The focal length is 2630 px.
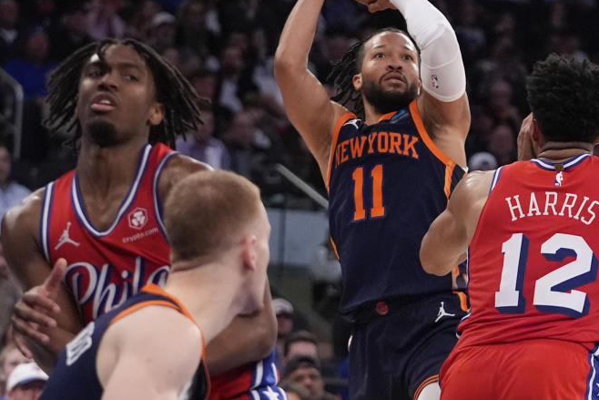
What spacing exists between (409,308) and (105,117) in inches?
66.7

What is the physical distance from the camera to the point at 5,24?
25.2 meters

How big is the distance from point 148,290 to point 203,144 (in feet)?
52.3

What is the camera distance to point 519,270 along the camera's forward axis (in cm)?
884

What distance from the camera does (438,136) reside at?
11.6m

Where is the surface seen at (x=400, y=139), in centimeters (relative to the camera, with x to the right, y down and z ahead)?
(44, -26, 1148)

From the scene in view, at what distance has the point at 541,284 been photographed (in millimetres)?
8778

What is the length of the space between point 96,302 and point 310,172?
1436 centimetres

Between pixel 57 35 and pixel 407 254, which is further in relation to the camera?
pixel 57 35

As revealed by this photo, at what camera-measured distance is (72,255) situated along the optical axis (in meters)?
9.95

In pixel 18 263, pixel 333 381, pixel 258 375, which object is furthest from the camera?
pixel 333 381

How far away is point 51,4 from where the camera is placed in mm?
25912

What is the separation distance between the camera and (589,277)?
28.8ft

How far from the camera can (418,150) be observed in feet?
37.5

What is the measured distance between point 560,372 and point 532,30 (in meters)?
23.7

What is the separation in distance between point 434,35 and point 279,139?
1381 cm

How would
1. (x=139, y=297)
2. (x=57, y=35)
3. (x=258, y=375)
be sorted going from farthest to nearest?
(x=57, y=35) > (x=258, y=375) > (x=139, y=297)

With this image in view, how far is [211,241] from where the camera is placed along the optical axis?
695 centimetres

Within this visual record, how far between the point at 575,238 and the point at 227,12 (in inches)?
766

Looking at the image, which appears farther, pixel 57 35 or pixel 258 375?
pixel 57 35

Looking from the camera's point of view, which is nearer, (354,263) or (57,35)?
(354,263)

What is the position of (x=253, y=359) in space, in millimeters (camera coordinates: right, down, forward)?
(-145, 503, 8294)

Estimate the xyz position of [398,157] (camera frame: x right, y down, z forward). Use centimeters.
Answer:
(43, -19, 1142)
